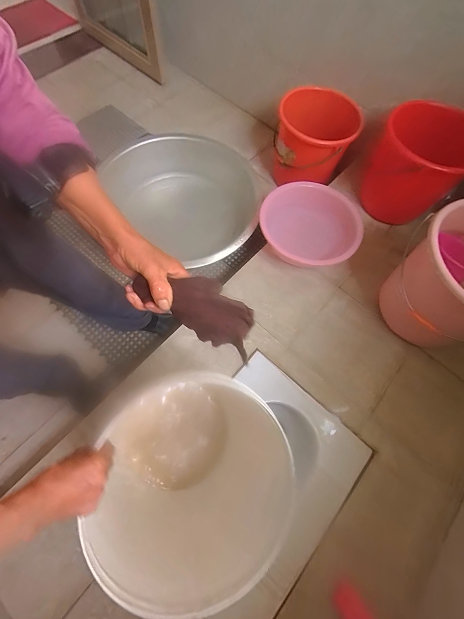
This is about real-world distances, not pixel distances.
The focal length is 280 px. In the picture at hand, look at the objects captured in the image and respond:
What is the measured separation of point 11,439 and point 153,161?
1.148m

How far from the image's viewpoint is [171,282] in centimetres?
32.7

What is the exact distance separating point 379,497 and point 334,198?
87.5cm

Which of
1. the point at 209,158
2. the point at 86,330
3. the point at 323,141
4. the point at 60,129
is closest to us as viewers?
the point at 60,129

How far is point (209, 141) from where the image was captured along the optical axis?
42.94 inches

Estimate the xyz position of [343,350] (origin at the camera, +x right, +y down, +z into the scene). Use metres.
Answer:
(0.344, 0.127, 0.862)

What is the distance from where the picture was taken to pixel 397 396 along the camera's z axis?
815mm

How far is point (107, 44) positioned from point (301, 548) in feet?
7.384

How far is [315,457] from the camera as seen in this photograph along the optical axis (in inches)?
30.39

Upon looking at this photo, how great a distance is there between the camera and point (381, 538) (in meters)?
0.696

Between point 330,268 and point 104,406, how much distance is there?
798 mm

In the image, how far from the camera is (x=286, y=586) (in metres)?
0.659

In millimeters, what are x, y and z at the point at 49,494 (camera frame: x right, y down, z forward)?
(-201, 204, 307)

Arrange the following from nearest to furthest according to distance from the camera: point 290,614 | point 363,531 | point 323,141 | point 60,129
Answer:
point 60,129 < point 290,614 < point 363,531 < point 323,141

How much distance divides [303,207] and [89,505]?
0.911m

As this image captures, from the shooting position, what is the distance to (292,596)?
649mm

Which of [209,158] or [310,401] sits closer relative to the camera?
[310,401]

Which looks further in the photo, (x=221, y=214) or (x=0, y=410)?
(x=221, y=214)

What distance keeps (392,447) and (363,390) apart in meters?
0.163

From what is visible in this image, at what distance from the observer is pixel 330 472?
0.756 metres

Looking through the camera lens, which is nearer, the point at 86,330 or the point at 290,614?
the point at 290,614

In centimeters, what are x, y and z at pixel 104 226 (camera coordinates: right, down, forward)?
(-14.6, -9.4, 31.8)

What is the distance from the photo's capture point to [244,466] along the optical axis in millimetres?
693
